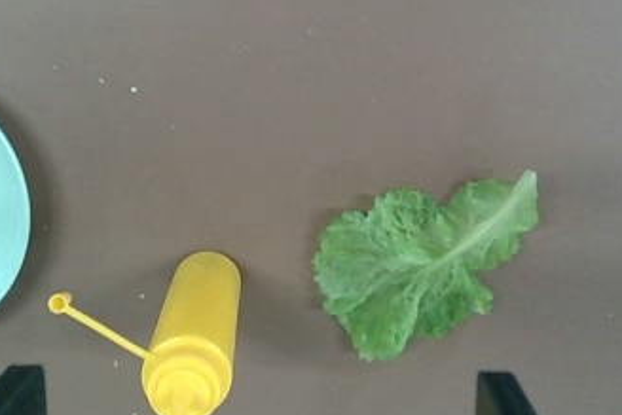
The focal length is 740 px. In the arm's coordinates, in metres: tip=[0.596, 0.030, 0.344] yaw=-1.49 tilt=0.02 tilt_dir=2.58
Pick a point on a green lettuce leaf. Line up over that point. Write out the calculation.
Green lettuce leaf: pixel (425, 266)
Spot straight below the gripper: (300, 142)
Error right in the image ~ 0.085 m
Error up in the image ~ -0.085 m
Image right, in the arm's axes = (cos(yaw), sin(yaw)) = (cos(-1.49), sin(-1.49)) = (0.081, -0.997)
Image up, in the arm's axes = (-sin(yaw), cos(yaw)) = (0.997, 0.081)
Move = error right * image right + error up * image up = 0.085 * (0.081, -0.997) + (-0.085) * (0.997, 0.081) = (-0.078, -0.092) m
Target = tip + move = (0.596, 0.030) + (-0.078, -0.092) = (0.518, -0.062) m
Length of the move = sqrt((-0.078)**2 + (-0.092)**2) = 0.121 m
Already lined up (within 0.02 m)? 0.121 >= 0.02, so no
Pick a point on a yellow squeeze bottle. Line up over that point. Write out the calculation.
Yellow squeeze bottle: pixel (192, 334)
Spot straight below the gripper: (300, 142)
Error right in the image ~ -0.056 m
Error up in the image ~ -0.083 m
Image right, in the arm's axes = (cos(yaw), sin(yaw)) = (cos(-1.49), sin(-1.49)) = (0.081, -0.997)
Image up, in the arm's axes = (-sin(yaw), cos(yaw)) = (0.997, 0.081)
Move = error right * image right + error up * image up = -0.056 * (0.081, -0.997) + (-0.083) * (0.997, 0.081) = (-0.087, 0.049) m
Target = tip + move = (0.596, 0.030) + (-0.087, 0.049) = (0.509, 0.079) m
Length of the move = sqrt((-0.087)**2 + 0.049**2) = 0.100 m
Already lined up (within 0.02 m)? 0.100 >= 0.02, so no
